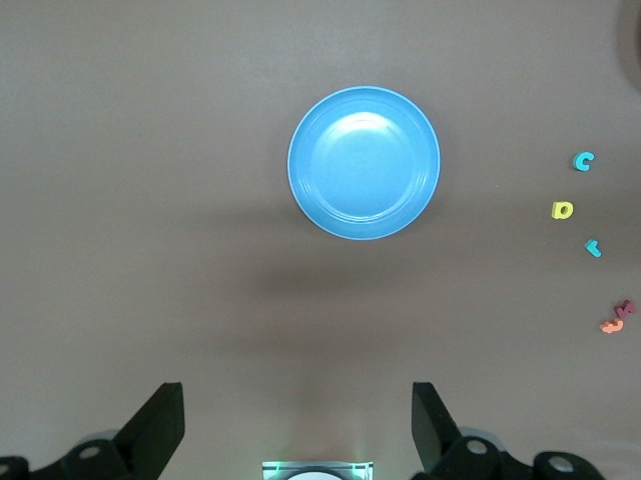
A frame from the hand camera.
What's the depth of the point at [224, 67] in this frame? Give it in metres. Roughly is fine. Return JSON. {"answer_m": 0.49}
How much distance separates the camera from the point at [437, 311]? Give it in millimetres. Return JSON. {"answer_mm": 588}
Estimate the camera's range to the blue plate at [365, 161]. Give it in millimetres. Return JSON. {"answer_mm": 518}
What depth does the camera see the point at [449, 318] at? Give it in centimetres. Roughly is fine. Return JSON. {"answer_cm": 59}
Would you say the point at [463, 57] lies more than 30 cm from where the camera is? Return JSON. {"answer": true}
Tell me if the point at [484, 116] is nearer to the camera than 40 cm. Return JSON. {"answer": false}
